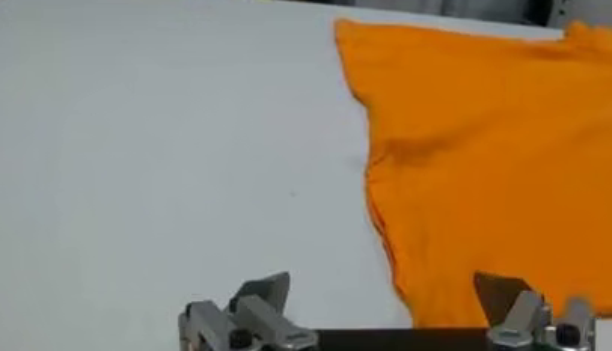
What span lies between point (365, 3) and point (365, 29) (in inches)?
43.97

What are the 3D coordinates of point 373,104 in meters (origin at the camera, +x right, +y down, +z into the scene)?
(0.059, -0.061, 0.425)

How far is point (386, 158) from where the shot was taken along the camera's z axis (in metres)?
0.351

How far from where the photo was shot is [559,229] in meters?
0.303

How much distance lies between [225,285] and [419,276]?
10.1cm

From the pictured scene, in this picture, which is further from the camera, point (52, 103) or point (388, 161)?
point (52, 103)

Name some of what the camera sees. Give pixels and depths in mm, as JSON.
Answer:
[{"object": "shirt", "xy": [587, 169], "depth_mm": 364}]

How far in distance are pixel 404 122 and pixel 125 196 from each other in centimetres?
21.6

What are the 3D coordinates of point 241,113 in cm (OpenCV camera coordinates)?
(-4.9, -4.9, 39.9)

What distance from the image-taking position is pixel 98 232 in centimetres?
28.1

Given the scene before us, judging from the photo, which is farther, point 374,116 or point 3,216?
point 374,116

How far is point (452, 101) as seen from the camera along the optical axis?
441mm

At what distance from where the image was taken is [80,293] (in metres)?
0.247

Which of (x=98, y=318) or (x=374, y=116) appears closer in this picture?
(x=98, y=318)

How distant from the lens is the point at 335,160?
0.354 m

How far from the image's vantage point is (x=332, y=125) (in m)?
0.393

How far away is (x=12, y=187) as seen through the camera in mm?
308

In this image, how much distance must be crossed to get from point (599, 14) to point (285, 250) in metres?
2.254
